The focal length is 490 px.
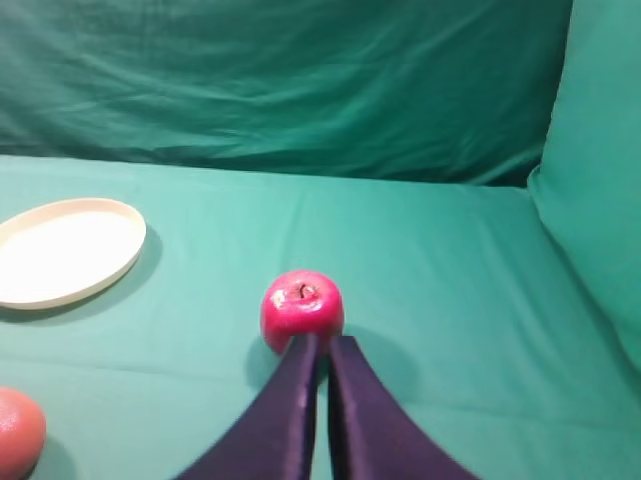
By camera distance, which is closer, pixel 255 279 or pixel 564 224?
pixel 255 279

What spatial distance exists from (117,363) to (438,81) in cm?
50.8

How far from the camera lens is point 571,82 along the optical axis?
21.98 inches

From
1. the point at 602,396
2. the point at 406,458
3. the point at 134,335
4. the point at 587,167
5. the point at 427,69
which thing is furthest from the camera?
the point at 427,69

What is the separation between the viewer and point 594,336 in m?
0.462

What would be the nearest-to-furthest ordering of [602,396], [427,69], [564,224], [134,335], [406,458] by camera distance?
[406,458] < [602,396] < [134,335] < [564,224] < [427,69]

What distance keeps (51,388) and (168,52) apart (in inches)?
17.84

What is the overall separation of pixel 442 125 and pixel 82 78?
0.510m

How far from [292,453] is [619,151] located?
488 mm

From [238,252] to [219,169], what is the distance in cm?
24.4

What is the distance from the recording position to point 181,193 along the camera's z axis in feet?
2.218

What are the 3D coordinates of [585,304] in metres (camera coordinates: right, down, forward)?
(0.258, 0.068, 0.495)

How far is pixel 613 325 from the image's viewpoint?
47.2cm

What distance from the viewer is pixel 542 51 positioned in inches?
24.61

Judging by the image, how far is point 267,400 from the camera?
3.51 inches

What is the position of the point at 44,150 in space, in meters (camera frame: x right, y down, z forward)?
(-0.433, -0.132, 0.790)

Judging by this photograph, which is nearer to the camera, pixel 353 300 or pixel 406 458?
pixel 406 458

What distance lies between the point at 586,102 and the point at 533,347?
10.33 inches

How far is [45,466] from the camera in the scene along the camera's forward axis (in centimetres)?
36.9

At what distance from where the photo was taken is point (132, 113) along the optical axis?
2.416 ft

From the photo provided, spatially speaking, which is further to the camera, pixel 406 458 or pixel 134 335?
pixel 134 335

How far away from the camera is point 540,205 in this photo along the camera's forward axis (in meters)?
0.631

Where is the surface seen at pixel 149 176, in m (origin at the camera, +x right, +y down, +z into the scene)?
(-0.246, -0.084, 0.718)
